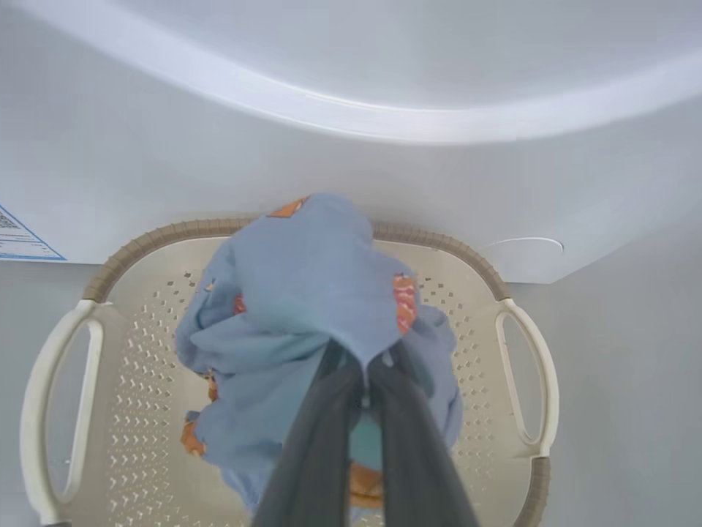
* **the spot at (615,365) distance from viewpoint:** 40.9 cm
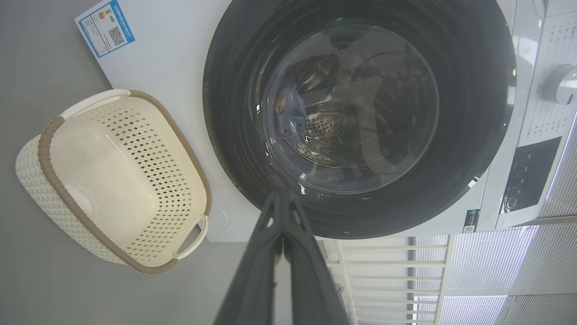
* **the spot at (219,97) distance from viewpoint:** 35.8 cm
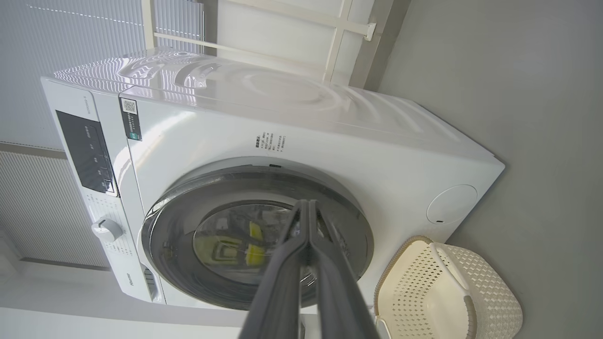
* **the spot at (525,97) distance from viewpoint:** 40.7 cm
